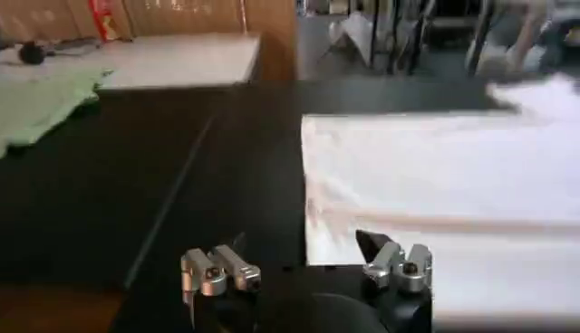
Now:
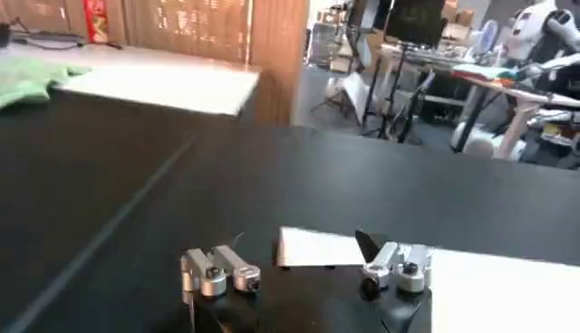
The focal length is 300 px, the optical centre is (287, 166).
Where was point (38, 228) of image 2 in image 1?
[138, 182]
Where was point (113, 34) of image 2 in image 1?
[121, 29]
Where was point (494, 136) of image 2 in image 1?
[507, 49]
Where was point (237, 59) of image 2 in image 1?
[236, 25]
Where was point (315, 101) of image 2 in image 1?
[320, 51]
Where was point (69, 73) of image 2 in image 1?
[103, 74]
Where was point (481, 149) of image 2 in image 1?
[494, 66]
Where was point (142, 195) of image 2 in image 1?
[195, 152]
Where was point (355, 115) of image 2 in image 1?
[361, 57]
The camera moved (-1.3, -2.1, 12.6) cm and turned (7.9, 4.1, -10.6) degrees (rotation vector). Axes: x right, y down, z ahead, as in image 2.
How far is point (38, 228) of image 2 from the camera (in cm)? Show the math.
Same point in image 1: (138, 182)
Lens distortion: small
With the camera's turn undone = (138, 182) rotated by (-7.9, -4.1, 10.6) degrees = (104, 194)
Parallax in x = 104 - 38 = 66 px
Pixels from centre = 104 - 287 = -183 px
Depth = (focal length * move right - pixels from centre * move ahead) / parallax = (300 * (-1.3) - (-183) * 12.6) / 66 = (-390 - (-2305.8)) / 66 = 1915.8 / 66 = 29.0 cm
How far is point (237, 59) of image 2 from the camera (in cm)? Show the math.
Same point in image 1: (236, 25)
Lens distortion: small
With the camera's turn undone = (236, 25) rotated by (-7.9, -4.1, 10.6) degrees = (239, 63)
Parallax in y = 63 - 59 = 4 px, too small to triangulate
Depth by eye: about 118.6 cm
